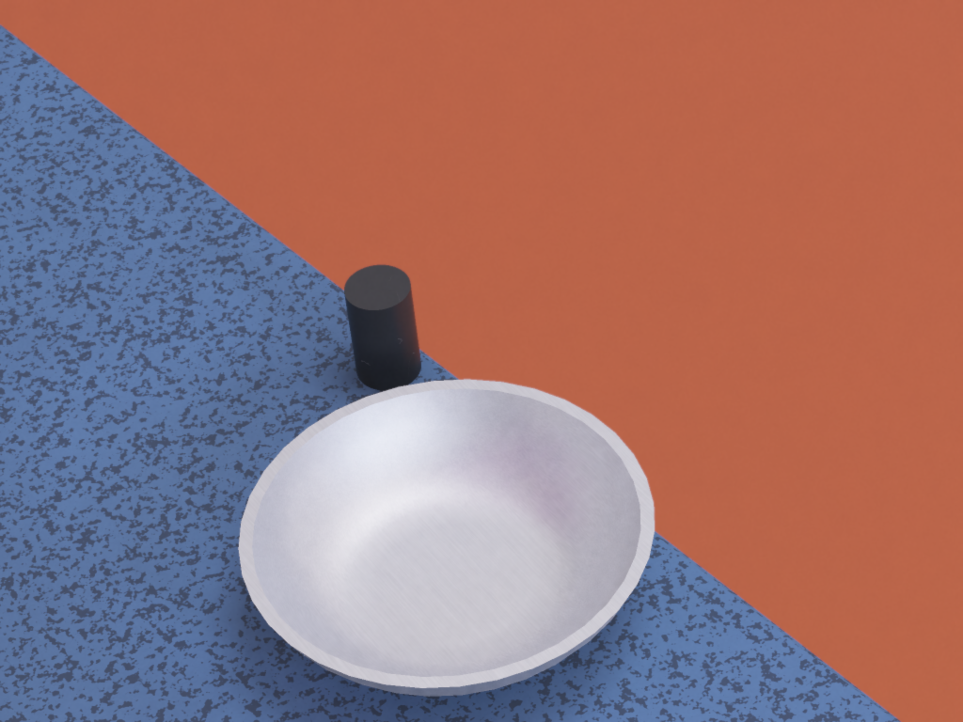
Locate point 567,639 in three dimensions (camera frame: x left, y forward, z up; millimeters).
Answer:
(-18, 636, -59)

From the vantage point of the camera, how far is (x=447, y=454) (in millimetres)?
696

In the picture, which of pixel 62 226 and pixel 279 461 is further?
pixel 62 226

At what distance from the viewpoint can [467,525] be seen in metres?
0.69

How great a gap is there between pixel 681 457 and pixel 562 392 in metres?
0.08

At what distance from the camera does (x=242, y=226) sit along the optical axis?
2.540ft

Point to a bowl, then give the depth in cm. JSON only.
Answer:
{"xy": [447, 536], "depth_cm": 68.6}

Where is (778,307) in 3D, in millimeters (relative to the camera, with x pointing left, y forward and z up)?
(-160, 1632, 29)

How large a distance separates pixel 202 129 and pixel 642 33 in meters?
0.27

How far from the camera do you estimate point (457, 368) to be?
1.62 metres

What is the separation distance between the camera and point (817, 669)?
65.4cm

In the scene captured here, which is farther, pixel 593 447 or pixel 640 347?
pixel 640 347

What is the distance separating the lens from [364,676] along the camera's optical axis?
634 mm

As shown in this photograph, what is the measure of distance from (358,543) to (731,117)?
43.05 inches

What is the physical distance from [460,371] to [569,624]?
95.9 centimetres

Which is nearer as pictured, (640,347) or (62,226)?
(62,226)

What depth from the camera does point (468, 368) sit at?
5.308ft

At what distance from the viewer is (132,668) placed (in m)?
0.67
